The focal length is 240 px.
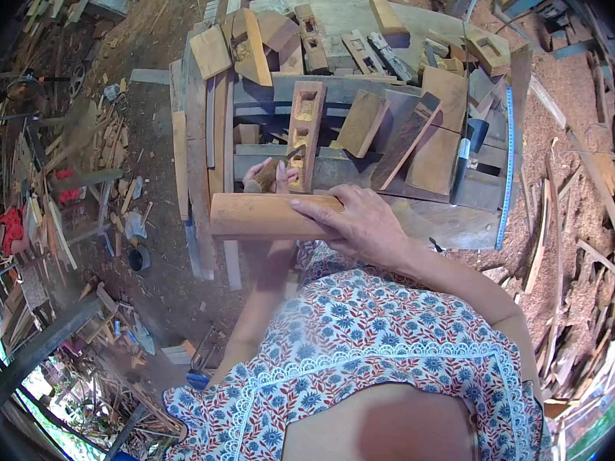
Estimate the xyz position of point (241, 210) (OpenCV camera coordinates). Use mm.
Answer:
(-75, -23, 264)

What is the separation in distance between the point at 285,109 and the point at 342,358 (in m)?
0.522

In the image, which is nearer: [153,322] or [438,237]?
[438,237]

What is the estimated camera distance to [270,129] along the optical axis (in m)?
0.565

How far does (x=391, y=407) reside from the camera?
4.89 inches

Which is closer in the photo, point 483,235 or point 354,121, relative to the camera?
point 354,121

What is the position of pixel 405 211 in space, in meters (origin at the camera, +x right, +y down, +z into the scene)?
(0.238, -0.046, 0.541)

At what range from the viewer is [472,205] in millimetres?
497

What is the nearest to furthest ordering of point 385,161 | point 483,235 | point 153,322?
1. point 385,161
2. point 483,235
3. point 153,322

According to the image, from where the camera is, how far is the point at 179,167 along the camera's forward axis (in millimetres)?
546

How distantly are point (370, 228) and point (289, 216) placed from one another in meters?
0.094

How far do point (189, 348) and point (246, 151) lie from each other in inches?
73.07

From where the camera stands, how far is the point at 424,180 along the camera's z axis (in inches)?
17.88

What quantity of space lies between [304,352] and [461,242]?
1.829ft

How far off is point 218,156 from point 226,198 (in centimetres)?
33.6

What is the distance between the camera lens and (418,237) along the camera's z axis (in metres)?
0.559

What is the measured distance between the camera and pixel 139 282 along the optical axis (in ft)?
5.439

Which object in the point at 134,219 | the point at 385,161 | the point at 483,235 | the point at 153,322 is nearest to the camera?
the point at 385,161

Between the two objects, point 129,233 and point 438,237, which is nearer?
point 438,237

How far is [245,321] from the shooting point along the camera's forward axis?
0.353m

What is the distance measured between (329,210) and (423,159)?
309 millimetres

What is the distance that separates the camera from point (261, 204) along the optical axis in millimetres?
272

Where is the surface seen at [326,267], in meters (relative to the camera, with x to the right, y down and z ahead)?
(0.032, 0.060, 0.387)
